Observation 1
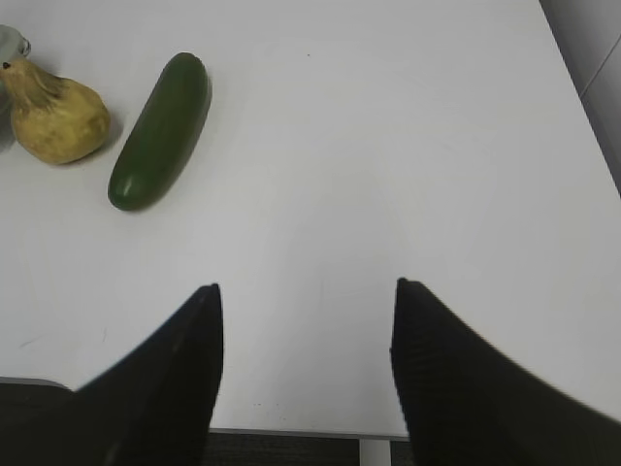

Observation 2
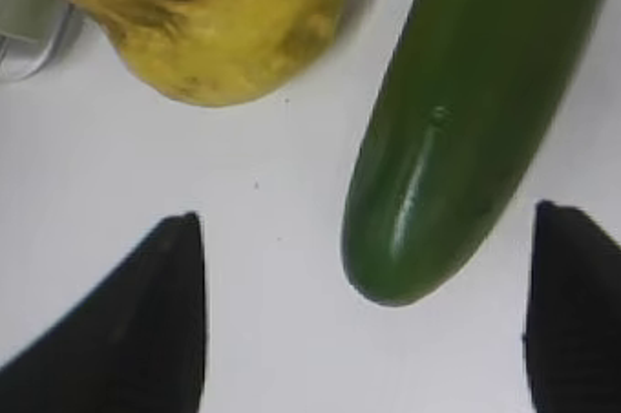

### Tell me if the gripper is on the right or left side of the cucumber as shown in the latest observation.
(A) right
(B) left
B

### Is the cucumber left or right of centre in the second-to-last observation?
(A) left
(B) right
A

